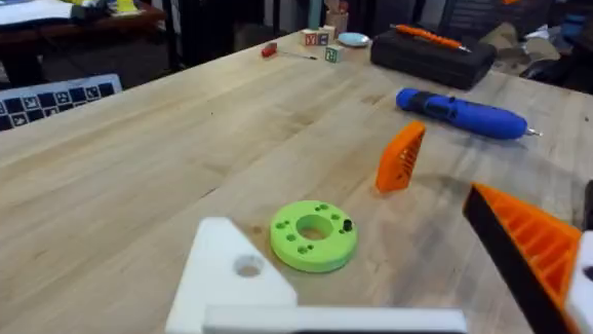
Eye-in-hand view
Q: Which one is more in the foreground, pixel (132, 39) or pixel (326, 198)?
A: pixel (326, 198)
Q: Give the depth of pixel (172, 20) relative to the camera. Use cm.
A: 261.5 centimeters
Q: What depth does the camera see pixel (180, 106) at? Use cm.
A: 62.2 centimeters
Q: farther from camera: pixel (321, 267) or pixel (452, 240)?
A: pixel (452, 240)
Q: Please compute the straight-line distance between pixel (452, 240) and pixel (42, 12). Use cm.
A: 144.3 centimeters
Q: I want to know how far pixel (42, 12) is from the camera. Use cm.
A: 124.7 centimeters
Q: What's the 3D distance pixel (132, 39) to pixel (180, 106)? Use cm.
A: 339.6 centimeters
